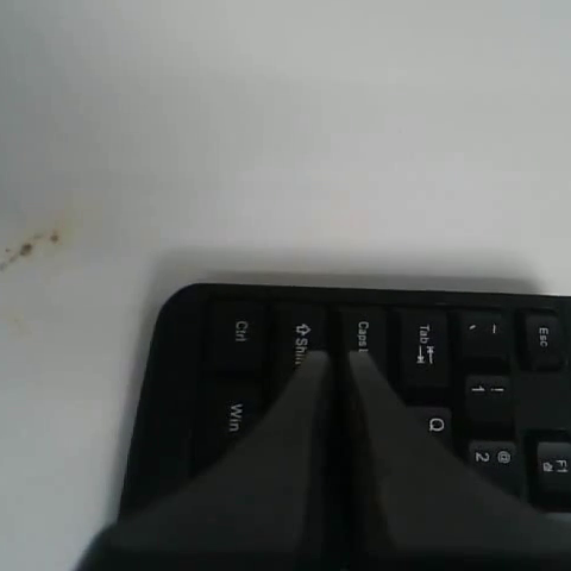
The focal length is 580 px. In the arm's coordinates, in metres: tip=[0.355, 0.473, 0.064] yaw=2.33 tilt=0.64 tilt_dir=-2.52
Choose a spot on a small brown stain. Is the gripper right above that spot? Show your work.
Small brown stain: at (27, 248)
Going straight down, the gripper lands at: (307, 426)
Gap right in the picture ~ -0.094 m
Gap up in the picture ~ 0.056 m
Picture right, in the arm's axes = (cos(yaw), sin(yaw)) = (cos(2.33), sin(2.33)) = (-0.688, 0.725)
Picture up, in the arm's axes = (-sin(yaw), cos(yaw)) = (-0.725, -0.688)
Move = gap right * picture right + gap up * picture up = -0.094 * (-0.688, 0.725) + 0.056 * (-0.725, -0.688) = (0.024, -0.107) m
Goal = tip + move = (0.355, 0.473) + (0.024, -0.107) = (0.379, 0.366) m
Distance to move = sqrt(0.024**2 + (-0.107)**2) = 0.110 m
Lined up (within 0.02 m)? 0.110 >= 0.02, so no
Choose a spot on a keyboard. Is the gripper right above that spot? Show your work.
Keyboard: at (493, 400)
Going straight down, the gripper lands at: (307, 426)
Gap right in the picture ~ 0.054 m
Gap up in the picture ~ 0.009 m
Picture right, in the arm's axes = (cos(yaw), sin(yaw)) = (cos(2.33), sin(2.33)) = (-0.688, 0.725)
Picture up, in the arm's axes = (-sin(yaw), cos(yaw)) = (-0.725, -0.688)
Move = gap right * picture right + gap up * picture up = 0.054 * (-0.688, 0.725) + 0.009 * (-0.725, -0.688) = (-0.044, 0.033) m
Goal = tip + move = (0.355, 0.473) + (-0.044, 0.033) = (0.311, 0.506) m
Distance to move = sqrt((-0.044)**2 + 0.033**2) = 0.055 m
Lined up (within 0.02 m)? 0.055 >= 0.02, so no
